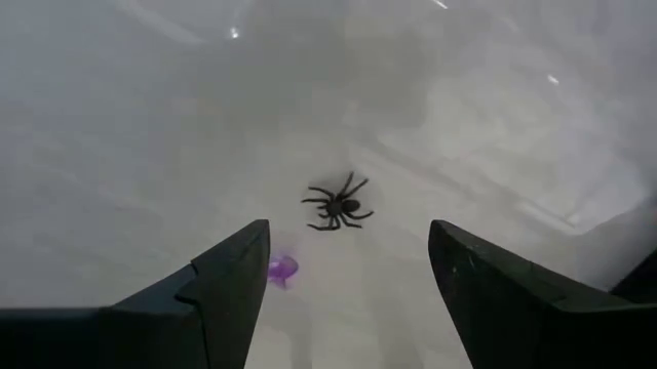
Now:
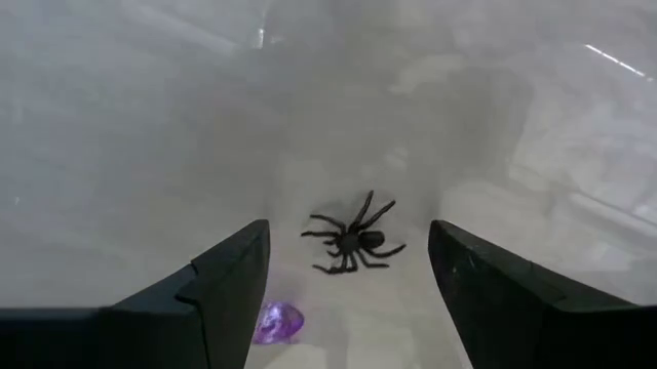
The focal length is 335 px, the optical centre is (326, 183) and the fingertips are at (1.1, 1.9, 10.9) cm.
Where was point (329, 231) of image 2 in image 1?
[323, 198]
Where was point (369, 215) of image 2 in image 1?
[350, 188]
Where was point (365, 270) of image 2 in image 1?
[346, 228]
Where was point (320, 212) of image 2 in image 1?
[315, 185]
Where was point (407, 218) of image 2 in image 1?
[375, 191]
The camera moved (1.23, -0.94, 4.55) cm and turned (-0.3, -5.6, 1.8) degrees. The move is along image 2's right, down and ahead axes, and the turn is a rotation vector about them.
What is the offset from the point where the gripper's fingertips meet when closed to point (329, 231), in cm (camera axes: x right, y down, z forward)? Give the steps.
Match in image 1: (323, 198)
Lens distortion: small
Corrected for the turn = (323, 198) rotated by (0.3, 5.6, -1.8) degrees = (356, 196)
Disparity in y = 196 - 231 = -35 px
Pixels from centre = 196 - 183 = 13 px
Depth = (focal length * move down - pixels from centre * move ahead) / disparity = (335 * (-0.94) - 13 * 4.55) / (-35) = (-314.9 - 59.15) / (-35) = -374.05 / (-35) = 10.7 cm
Right of the camera = (x - centre x) * depth / focal length = (329 - 326) * 10.7 / 335 = 0.1 cm
Down from the camera = (y - centre y) * depth / focal length = (231 - 183) * 10.7 / 335 = 1.5 cm
From the fingertips = (right, down, depth) - fingertips = (0.1, 1.5, 10.7) - (1.1, 1.9, 10.9) = (-1.0, -0.4, -0.2) cm
If I closed now, would that point be between the fingertips? yes
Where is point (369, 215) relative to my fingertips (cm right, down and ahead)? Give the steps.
Match in image 1: (350, 188)
Lens distortion: small
Corrected for the turn = (350, 188) rotated by (0.3, 5.6, -1.8) degrees = (383, 185)
Disparity in y = 185 - 215 = -30 px
Pixels from centre = 185 - 183 = 2 px
Depth = (focal length * move down - pixels from centre * move ahead) / disparity = (335 * (-0.94) - 2 * 4.55) / (-30) = (-314.9 - 9.1) / (-30) = -324 / (-30) = 10.8 cm
Right of the camera = (x - centre x) * depth / focal length = (369 - 326) * 10.8 / 335 = 1.4 cm
Down from the camera = (y - centre y) * depth / focal length = (215 - 183) * 10.8 / 335 = 1.0 cm
From the fingertips = (right, down, depth) - fingertips = (1.4, 1.0, 10.8) - (1.1, 1.9, 10.9) = (0.3, -0.9, -0.1) cm
If I closed now, would that point be between the fingertips? yes
